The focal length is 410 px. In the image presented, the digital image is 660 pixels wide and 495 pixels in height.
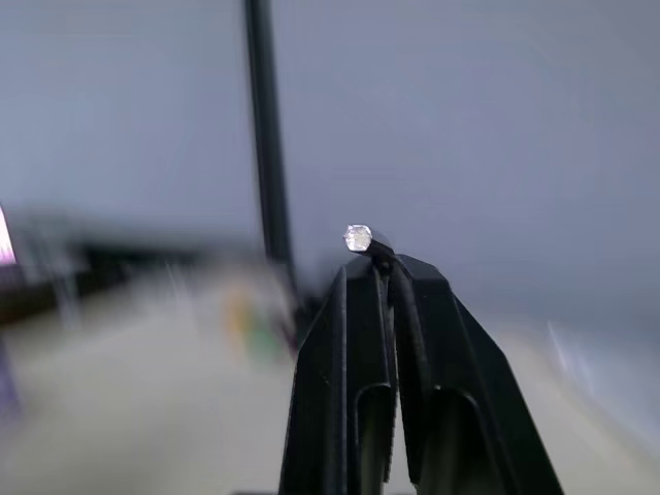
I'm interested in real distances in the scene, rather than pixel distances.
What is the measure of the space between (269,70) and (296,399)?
0.793 metres

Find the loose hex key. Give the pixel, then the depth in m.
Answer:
(363,242), 0.101 m

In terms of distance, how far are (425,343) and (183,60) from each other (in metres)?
0.896

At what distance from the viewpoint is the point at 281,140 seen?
0.781 metres

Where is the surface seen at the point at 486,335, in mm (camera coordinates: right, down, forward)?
(27, 15, 69)

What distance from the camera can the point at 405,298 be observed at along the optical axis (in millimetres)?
74

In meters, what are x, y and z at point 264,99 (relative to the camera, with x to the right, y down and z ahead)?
(-0.116, -0.284, 0.778)

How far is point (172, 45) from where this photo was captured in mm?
812

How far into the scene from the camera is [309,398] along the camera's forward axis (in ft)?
0.199

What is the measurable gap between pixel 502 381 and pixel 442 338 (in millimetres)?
11

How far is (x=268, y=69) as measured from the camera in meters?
0.763

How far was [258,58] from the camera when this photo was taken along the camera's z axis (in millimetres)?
767

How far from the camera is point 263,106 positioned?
782mm

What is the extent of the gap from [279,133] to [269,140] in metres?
0.025

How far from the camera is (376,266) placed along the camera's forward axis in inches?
3.47
